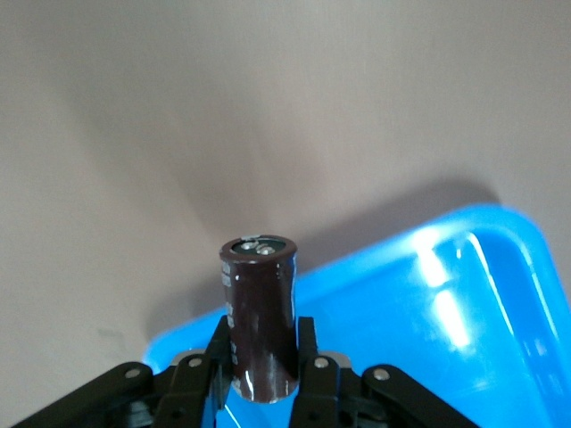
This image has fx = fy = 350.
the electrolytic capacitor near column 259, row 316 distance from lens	12.4 cm.
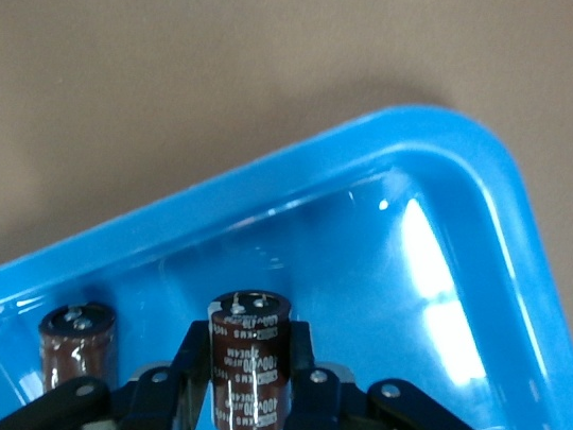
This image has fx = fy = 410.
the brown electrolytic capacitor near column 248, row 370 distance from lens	13.9 cm.
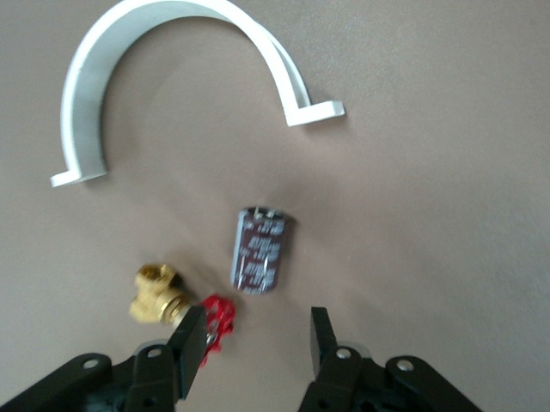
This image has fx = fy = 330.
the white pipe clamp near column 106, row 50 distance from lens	20.7 cm.
